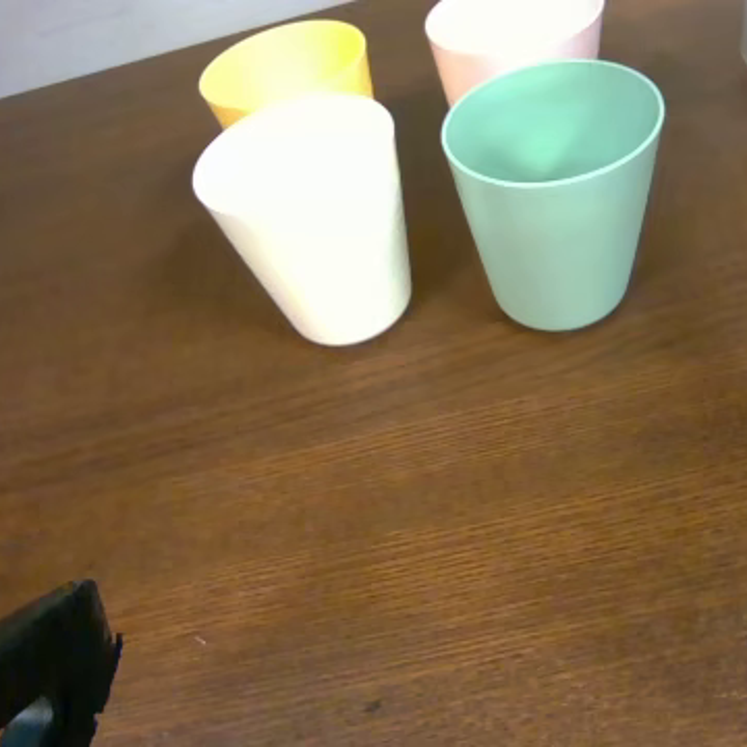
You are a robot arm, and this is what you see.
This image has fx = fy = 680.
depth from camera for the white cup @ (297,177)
About 28.1 cm.
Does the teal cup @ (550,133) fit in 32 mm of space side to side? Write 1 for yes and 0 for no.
0
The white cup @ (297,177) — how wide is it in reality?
About 6.7 cm.
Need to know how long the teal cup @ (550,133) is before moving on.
About 9.9 cm.
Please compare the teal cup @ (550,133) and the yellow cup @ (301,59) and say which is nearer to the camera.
The teal cup.
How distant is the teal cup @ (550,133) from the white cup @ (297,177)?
About 10.6 cm.
